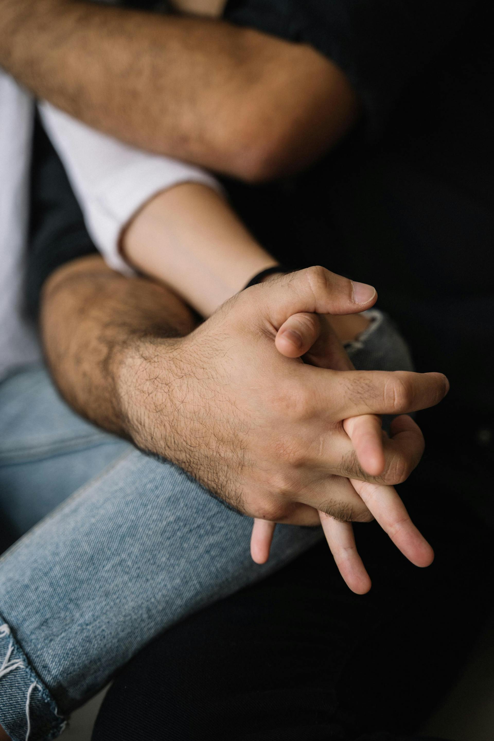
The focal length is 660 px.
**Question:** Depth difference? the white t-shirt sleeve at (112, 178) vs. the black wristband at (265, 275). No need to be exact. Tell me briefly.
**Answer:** Looks like 96 millimetres.

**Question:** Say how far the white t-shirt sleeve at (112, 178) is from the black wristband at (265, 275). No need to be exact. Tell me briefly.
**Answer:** Best guess: 163 millimetres.

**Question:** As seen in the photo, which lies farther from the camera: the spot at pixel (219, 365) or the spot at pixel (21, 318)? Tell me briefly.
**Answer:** The spot at pixel (21, 318), I'd say.

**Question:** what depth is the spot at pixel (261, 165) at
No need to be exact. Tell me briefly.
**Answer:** Roughly 443 millimetres from the viewpoint.

